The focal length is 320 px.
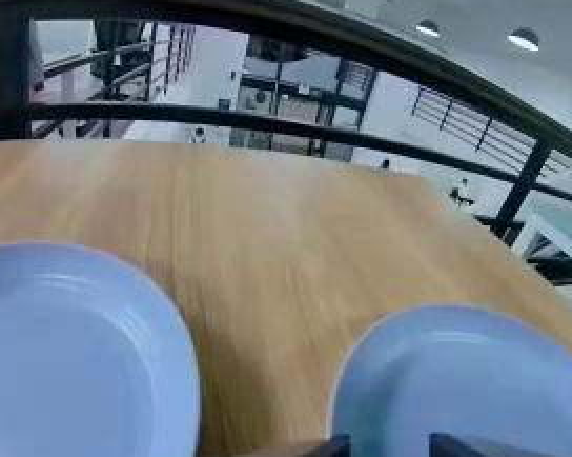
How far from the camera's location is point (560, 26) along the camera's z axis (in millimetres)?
3329

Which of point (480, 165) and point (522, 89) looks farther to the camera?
point (522, 89)

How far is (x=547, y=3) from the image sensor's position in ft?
10.81

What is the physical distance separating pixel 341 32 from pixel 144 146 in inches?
15.81

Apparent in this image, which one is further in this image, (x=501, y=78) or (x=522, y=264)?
(x=501, y=78)

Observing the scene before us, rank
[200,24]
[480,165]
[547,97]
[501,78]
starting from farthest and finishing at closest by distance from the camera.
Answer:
1. [501,78]
2. [547,97]
3. [480,165]
4. [200,24]

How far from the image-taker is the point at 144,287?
0.20 m

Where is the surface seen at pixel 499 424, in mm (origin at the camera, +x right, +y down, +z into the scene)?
(139, 133, 155)

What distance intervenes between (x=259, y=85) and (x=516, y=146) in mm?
5202

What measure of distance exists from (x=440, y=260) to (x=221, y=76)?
6.67 meters

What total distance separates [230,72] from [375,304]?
6743 mm

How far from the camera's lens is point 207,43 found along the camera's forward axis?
5.77 metres

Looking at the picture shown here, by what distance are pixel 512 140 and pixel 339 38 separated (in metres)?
5.87

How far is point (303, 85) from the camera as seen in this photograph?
22.126ft

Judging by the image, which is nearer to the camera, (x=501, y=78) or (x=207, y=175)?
(x=207, y=175)

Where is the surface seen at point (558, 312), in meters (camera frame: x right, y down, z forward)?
(0.343, 0.101, 0.295)

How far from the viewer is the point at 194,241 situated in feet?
1.03

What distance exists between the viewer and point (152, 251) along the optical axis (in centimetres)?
29.0

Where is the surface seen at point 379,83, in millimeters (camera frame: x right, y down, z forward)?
(1913, -3305, 6695)

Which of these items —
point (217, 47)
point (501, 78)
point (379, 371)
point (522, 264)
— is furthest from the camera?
point (217, 47)

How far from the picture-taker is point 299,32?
564 mm

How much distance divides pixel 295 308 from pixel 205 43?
6706 millimetres

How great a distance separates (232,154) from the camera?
0.53 metres
